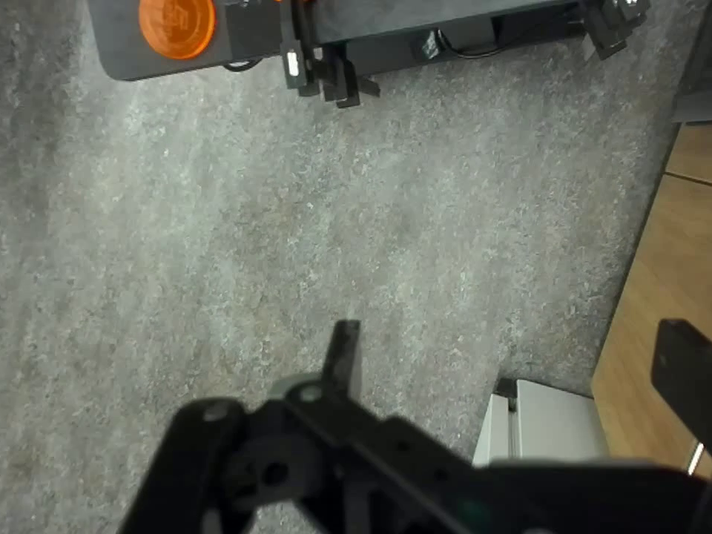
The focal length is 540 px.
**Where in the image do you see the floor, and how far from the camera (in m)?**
<406, 223>, 1.25m

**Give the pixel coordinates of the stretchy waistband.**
I don't see the stretchy waistband anywhere in the frame.

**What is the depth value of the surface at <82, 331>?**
About 1.61m

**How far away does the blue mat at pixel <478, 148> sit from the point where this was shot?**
This photo doesn't show any blue mat.

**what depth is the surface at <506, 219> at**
About 1.18m

